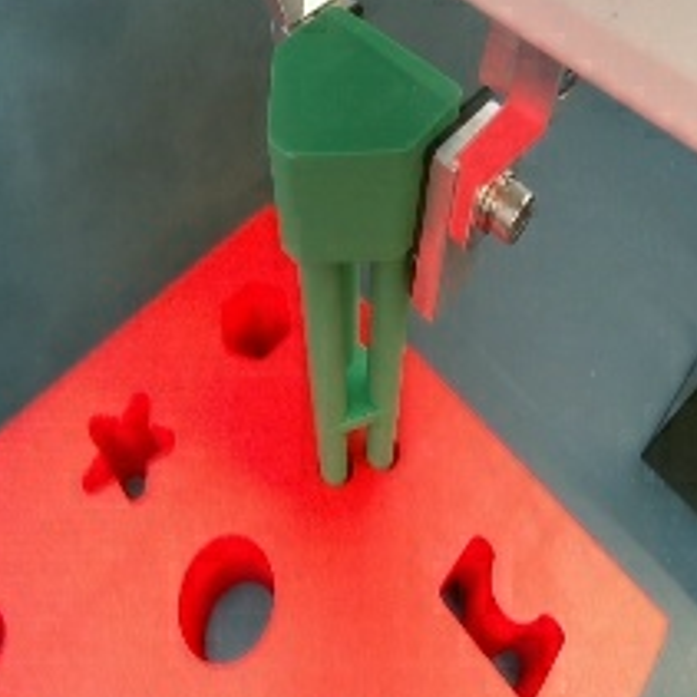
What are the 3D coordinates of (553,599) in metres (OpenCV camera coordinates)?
(0.076, 0.070, 0.193)

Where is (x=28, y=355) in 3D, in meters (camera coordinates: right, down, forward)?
(-0.160, 0.002, 0.255)

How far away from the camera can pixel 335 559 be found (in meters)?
0.196

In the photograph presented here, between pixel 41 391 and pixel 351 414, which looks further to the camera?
pixel 41 391

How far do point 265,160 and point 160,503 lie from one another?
172 mm

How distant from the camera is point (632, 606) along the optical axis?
0.194m

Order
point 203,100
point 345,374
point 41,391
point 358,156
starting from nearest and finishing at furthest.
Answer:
point 358,156, point 345,374, point 41,391, point 203,100

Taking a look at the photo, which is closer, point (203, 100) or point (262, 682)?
point (262, 682)

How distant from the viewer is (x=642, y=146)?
0.384 metres

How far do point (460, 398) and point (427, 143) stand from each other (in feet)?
0.630

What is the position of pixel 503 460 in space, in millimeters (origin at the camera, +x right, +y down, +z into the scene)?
(64, 35, 216)

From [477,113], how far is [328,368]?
74 millimetres

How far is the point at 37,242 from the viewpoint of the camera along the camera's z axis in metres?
0.253

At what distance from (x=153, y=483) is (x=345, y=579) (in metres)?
0.082

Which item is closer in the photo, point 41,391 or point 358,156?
point 358,156

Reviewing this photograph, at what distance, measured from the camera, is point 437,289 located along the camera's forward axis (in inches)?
4.81

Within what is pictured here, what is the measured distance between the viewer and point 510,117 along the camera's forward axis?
0.320ft

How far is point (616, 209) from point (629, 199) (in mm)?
14

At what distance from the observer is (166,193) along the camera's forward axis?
0.928 ft

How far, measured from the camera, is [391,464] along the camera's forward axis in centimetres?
21.3

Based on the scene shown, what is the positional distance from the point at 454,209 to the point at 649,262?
11.26 inches

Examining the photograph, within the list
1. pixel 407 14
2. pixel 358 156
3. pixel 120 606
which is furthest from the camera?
pixel 407 14

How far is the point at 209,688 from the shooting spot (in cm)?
17.6
